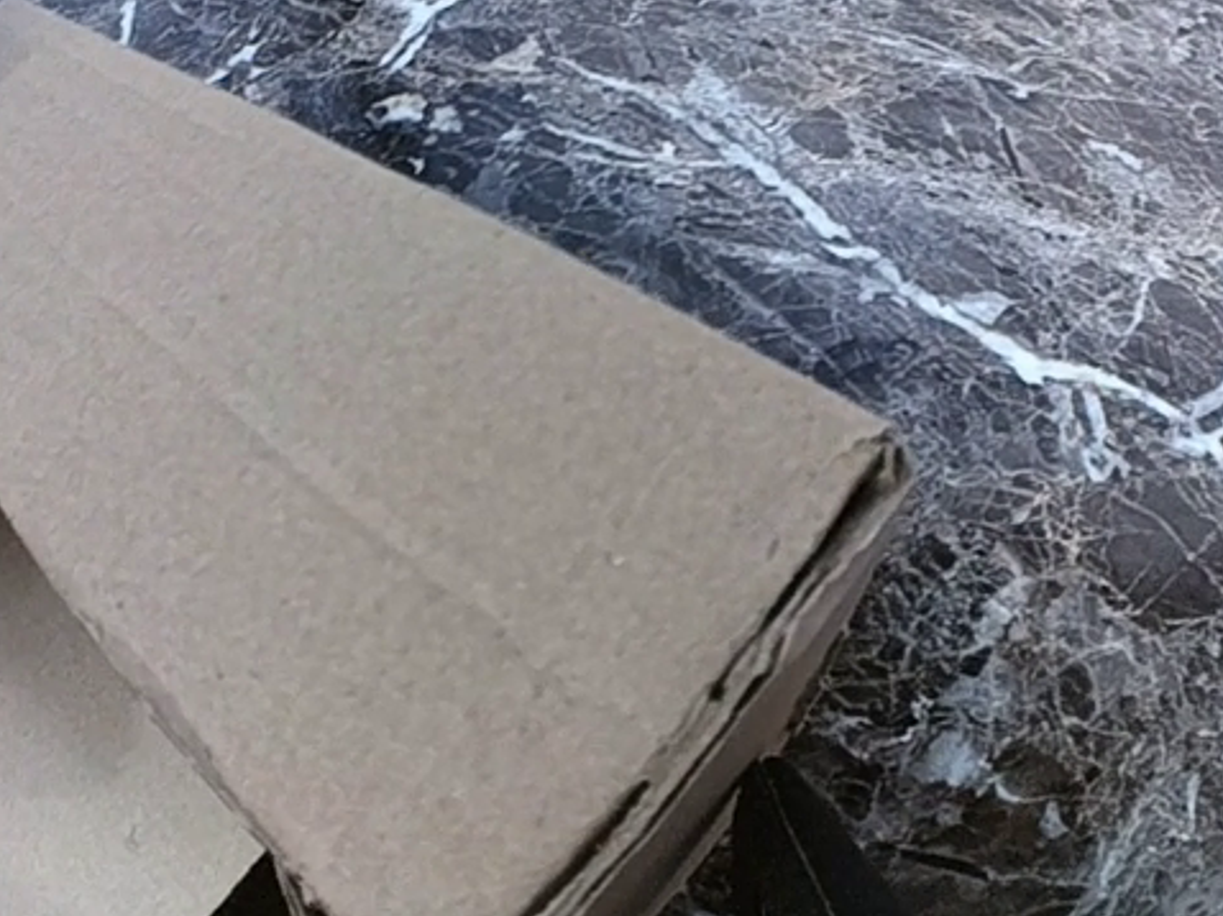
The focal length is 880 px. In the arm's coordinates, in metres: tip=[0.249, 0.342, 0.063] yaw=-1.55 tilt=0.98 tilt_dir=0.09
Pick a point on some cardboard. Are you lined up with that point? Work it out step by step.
Cardboard: pixel (367, 397)
Where the gripper would land if lowered vertically: (564, 801)
Gap right in the picture ≈ -0.015 m
Gap up in the picture ≈ 0.037 m
Picture right, in the arm's axes = (cos(yaw), sin(yaw)) = (cos(-1.55), sin(-1.55)) = (0.021, -1.000)
Picture up, in the arm's axes = (-sin(yaw), cos(yaw)) = (1.000, 0.021)
Move = gap right * picture right + gap up * picture up = -0.015 * (0.021, -1.000) + 0.037 * (1.000, 0.021) = (0.037, 0.016) m
Target = tip + move = (0.249, 0.342) + (0.037, 0.016) = (0.286, 0.358) m
Distance to move = sqrt(0.037^2 + 0.016^2) = 0.040 m
Lined up (within 0.02 m)? 0.040 >= 0.02, so no
